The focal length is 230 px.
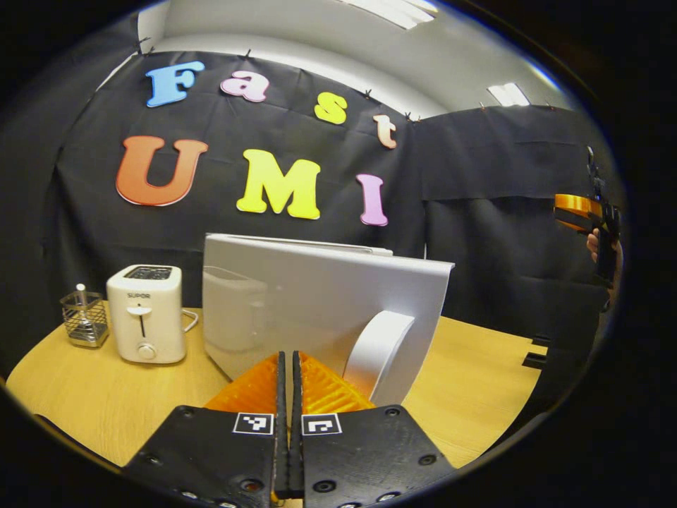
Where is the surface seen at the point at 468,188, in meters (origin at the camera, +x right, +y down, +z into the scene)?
(0.765, -0.418, 1.091)

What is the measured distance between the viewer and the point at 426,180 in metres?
1.317

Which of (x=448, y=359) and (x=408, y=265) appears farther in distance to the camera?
(x=448, y=359)

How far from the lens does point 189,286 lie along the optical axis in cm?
61.5

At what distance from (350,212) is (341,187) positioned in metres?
0.135

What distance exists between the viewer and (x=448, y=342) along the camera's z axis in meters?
0.534

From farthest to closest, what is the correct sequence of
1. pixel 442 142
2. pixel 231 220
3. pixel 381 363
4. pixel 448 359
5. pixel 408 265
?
1. pixel 442 142
2. pixel 231 220
3. pixel 448 359
4. pixel 408 265
5. pixel 381 363

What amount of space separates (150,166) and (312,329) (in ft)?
2.587

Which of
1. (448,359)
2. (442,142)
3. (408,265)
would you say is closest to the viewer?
(408,265)

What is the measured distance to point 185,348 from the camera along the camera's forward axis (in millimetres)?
288

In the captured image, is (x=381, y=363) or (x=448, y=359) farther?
(x=448, y=359)

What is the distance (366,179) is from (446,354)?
36.78 inches

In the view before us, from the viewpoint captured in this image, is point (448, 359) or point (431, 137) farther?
point (431, 137)

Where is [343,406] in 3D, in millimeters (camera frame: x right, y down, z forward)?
(6, 77, 80)

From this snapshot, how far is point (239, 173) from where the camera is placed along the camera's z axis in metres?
0.721

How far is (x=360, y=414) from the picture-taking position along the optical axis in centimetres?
6.7

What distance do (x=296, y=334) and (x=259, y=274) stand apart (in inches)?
2.88

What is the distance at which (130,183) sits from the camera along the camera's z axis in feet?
1.503

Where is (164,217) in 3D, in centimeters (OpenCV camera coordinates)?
(-54.8, -13.9, 55.6)

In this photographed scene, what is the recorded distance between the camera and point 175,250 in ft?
1.921

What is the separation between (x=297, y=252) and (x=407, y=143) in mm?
1459

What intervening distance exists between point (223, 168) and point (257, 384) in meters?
0.814

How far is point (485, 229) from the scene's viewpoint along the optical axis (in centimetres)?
102.9
